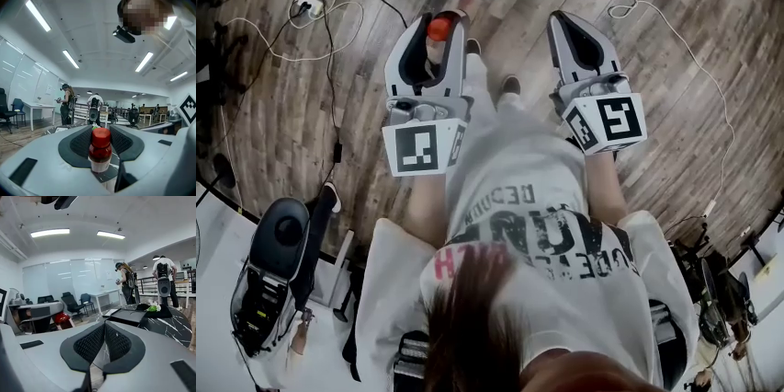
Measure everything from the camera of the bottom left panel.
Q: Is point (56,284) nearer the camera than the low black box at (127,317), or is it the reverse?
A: low black box at (127,317)
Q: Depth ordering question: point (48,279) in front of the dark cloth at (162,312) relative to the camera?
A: No.
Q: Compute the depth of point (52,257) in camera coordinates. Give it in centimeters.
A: 263.5
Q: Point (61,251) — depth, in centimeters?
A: 273.9
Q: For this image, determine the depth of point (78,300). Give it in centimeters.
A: 307.1
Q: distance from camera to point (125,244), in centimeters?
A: 371.6
